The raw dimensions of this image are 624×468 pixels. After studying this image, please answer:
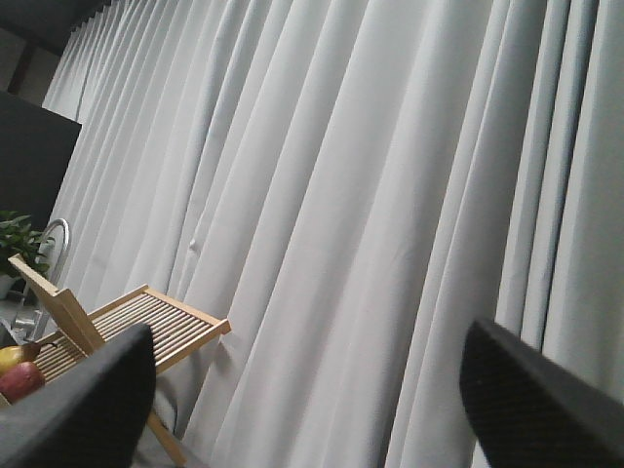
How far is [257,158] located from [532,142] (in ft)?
2.071

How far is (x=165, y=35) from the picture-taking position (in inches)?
76.67

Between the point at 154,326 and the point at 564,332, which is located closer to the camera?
the point at 564,332

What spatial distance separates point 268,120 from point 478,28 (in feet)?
1.620

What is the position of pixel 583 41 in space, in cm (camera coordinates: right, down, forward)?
(33.9, -23.0, 60.9)

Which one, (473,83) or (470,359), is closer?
(470,359)

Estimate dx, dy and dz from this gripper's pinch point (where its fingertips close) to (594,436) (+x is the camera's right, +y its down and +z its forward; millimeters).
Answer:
(40, -1, -47)

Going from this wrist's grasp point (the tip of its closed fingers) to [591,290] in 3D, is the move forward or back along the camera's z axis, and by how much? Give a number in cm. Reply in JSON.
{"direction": "forward", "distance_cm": 42.5}

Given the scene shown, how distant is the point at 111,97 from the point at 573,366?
2199mm

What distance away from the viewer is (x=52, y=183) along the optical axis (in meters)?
2.376

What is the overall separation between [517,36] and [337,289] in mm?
491

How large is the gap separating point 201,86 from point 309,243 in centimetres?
85.0

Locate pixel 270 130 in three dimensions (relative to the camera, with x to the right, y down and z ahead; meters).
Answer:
(-0.103, -0.213, 1.092)

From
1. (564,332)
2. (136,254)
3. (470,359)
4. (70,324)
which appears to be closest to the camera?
(470,359)

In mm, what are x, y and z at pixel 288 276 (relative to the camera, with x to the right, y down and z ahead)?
(-52, 99, 893)

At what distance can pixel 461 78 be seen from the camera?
2.514 feet

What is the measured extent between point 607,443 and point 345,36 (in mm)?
1019

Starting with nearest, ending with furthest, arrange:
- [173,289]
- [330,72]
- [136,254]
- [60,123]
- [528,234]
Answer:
[528,234]
[330,72]
[173,289]
[136,254]
[60,123]

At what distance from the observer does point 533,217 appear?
594 mm

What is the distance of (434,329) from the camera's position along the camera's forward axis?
0.645 meters

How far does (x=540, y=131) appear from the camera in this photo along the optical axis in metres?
0.612

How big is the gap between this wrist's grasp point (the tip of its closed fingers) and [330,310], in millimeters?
752

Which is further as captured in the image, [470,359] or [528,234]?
[528,234]

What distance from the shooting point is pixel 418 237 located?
2.417ft

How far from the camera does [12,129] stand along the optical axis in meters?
2.231

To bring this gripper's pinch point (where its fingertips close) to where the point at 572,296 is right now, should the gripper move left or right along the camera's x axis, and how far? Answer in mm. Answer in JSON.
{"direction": "right", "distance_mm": 287}

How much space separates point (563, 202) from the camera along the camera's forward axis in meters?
0.581
